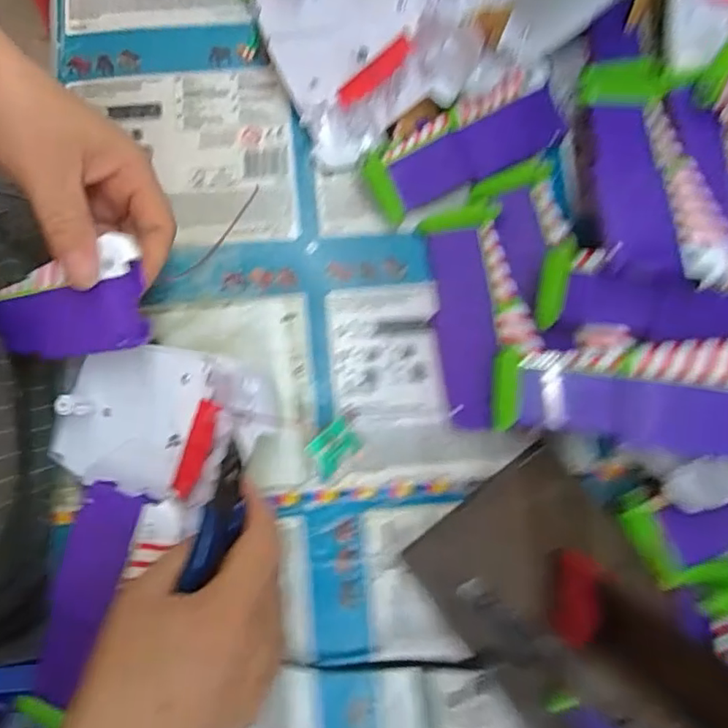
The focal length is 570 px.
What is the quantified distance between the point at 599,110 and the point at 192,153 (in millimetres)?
234

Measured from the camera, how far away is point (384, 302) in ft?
1.074

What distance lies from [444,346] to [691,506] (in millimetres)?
137

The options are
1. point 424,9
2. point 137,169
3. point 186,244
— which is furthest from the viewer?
point 186,244

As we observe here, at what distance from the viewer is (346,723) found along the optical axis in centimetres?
30.8

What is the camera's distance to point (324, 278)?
325 millimetres

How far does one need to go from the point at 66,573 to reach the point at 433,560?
18.6 cm

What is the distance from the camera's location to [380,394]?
32.3cm

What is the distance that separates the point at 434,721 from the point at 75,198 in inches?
12.11

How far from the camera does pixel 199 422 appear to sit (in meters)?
0.290

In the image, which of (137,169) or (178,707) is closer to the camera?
(178,707)

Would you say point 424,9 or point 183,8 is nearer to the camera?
point 424,9

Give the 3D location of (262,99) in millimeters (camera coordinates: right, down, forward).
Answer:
(-61, -161, 328)

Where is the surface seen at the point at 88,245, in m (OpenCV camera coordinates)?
(-0.124, -0.053, 0.241)

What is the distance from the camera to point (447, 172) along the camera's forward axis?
32.8 centimetres

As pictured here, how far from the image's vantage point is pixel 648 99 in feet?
1.035

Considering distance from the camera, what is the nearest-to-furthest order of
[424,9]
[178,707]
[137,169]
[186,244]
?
[178,707] → [137,169] → [424,9] → [186,244]

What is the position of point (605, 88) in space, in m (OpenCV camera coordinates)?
(0.134, -0.155, 0.324)

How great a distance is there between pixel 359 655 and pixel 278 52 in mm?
323

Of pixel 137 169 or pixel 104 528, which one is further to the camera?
pixel 104 528

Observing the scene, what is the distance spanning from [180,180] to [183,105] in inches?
1.84

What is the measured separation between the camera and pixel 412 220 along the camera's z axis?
1.078 feet

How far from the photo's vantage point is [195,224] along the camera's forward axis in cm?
31.7
